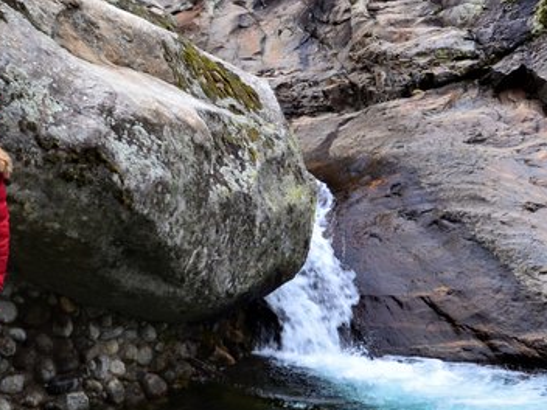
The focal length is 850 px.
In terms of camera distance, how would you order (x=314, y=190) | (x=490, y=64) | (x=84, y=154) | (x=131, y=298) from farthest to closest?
1. (x=490, y=64)
2. (x=314, y=190)
3. (x=131, y=298)
4. (x=84, y=154)

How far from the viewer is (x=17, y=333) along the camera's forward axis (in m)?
6.61

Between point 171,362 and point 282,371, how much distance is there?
122 centimetres

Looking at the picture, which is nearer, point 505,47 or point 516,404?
point 516,404

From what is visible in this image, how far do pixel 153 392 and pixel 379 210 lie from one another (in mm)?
4131

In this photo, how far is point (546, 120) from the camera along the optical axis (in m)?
11.6

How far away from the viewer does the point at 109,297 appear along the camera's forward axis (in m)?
6.92

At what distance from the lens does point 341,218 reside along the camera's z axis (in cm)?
1064

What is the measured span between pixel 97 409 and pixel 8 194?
7.76ft

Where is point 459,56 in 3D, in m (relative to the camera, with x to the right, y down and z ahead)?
(2.59, -2.09, 12.73)

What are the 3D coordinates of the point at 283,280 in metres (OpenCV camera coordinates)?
(0.10, 0.78, 8.80)

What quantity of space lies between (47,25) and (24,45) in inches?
31.3

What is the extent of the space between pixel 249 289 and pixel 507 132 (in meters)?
4.92

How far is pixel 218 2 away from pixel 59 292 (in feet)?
30.6

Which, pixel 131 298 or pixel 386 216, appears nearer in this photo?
pixel 131 298

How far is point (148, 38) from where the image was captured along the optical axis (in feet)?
26.0

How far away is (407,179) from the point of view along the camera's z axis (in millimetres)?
10846

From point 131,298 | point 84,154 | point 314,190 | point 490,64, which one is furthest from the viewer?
point 490,64

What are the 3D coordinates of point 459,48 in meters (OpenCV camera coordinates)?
(2.61, -2.21, 12.85)

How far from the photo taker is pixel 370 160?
11376 mm

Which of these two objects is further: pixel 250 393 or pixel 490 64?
pixel 490 64

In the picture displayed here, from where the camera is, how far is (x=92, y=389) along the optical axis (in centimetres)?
707

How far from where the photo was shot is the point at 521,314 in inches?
358
